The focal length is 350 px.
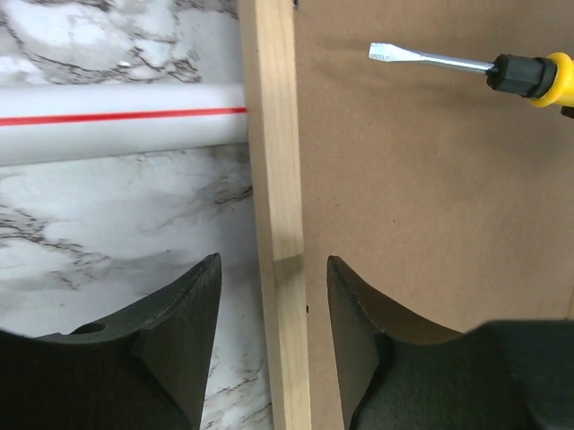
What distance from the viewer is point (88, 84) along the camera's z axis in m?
0.123

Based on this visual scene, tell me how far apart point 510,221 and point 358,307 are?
0.719ft

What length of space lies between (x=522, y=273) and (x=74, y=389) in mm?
319

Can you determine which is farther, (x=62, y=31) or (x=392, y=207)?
(x=392, y=207)

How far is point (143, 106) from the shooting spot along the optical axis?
0.124 m

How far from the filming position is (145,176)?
0.152 meters

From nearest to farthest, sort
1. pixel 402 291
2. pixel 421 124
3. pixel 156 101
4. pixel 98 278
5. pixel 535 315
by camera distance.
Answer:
pixel 156 101 → pixel 98 278 → pixel 421 124 → pixel 402 291 → pixel 535 315

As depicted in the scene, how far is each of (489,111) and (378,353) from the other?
0.203 meters

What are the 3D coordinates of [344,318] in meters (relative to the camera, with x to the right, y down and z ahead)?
(0.015, 0.028, 0.098)

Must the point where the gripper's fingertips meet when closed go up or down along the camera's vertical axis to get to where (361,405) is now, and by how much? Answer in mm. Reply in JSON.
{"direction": "down", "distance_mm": 22}

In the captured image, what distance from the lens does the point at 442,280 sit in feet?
0.761

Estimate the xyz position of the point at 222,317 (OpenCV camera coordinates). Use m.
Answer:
(-0.035, 0.051, 0.181)

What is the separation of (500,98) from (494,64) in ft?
0.314

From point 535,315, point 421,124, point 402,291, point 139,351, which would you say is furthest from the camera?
point 535,315

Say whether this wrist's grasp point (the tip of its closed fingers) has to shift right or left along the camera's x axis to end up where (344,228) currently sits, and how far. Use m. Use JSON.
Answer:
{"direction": "right", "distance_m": 0.035}

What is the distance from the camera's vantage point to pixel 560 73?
4.98 inches

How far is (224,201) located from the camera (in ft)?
0.563

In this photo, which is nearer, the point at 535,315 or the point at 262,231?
the point at 262,231

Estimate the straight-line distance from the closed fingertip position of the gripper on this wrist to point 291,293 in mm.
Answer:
18

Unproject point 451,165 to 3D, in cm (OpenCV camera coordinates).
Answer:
(9.6, -3.2, 20.8)

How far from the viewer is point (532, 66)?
12.8cm

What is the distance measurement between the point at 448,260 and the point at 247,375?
0.477ft

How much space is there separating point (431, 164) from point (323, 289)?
94mm

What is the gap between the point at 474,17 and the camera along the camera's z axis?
0.614ft

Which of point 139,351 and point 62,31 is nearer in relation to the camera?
point 139,351

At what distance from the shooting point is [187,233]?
165 millimetres

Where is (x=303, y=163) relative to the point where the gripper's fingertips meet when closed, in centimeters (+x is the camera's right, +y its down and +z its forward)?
(1.3, -4.4, 1.2)
